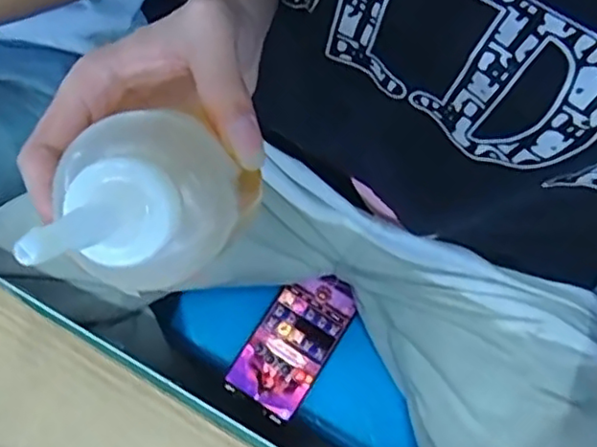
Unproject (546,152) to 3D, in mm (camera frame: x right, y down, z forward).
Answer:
(110, -32, 294)

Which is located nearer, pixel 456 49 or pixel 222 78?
pixel 222 78

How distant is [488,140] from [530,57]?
5.8 cm

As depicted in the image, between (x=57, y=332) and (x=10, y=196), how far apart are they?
262 mm

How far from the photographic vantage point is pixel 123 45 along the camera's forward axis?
256mm

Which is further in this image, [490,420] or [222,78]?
[490,420]

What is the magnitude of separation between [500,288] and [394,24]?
11.43 inches

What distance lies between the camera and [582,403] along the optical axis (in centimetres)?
49.0

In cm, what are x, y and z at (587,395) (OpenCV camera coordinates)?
(21.4, 12.8, 49.3)

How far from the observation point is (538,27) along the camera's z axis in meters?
0.24

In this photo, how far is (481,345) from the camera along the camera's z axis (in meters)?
0.51

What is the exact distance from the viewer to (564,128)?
0.907 ft

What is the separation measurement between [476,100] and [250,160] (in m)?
0.12

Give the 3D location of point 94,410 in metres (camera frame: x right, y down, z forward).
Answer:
(-0.109, 0.100, 0.337)

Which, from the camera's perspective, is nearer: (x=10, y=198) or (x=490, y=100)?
(x=490, y=100)

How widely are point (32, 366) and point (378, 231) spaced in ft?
0.93

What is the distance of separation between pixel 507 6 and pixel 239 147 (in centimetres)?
11.4

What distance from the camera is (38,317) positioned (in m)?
0.35

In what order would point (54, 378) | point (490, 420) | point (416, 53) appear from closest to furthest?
point (416, 53) → point (54, 378) → point (490, 420)

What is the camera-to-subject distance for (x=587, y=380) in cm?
49.8

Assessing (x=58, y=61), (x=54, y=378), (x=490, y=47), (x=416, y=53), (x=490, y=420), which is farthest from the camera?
(x=58, y=61)

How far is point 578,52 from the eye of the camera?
0.24m

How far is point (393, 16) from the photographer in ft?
0.95
